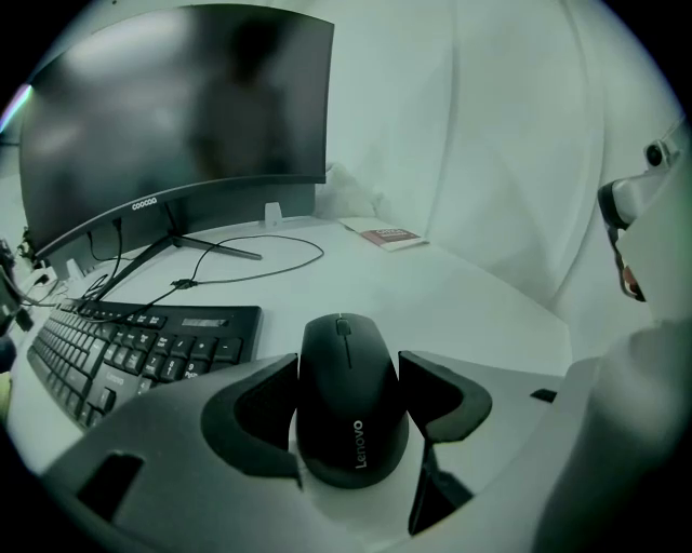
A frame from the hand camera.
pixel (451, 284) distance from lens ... 0.22 m
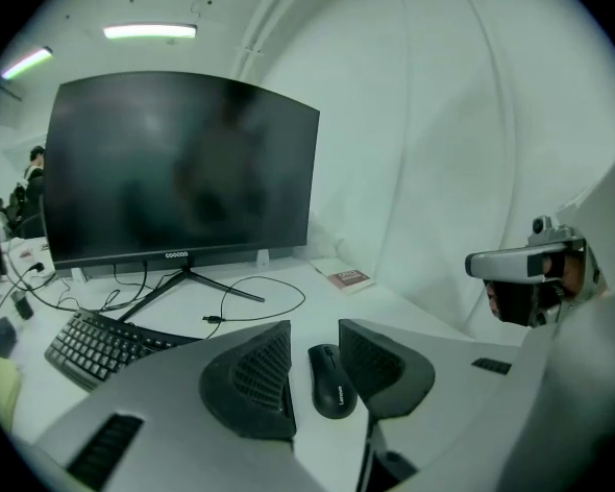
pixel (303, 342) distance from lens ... 0.25 m
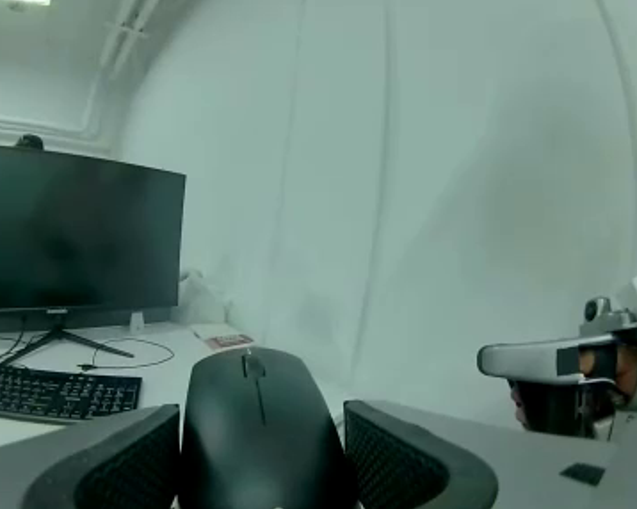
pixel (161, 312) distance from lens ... 0.70 m
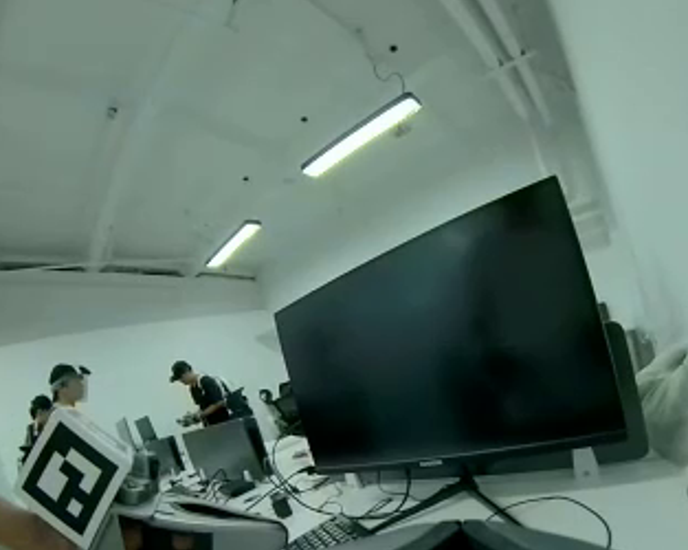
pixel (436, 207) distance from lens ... 3.31 m
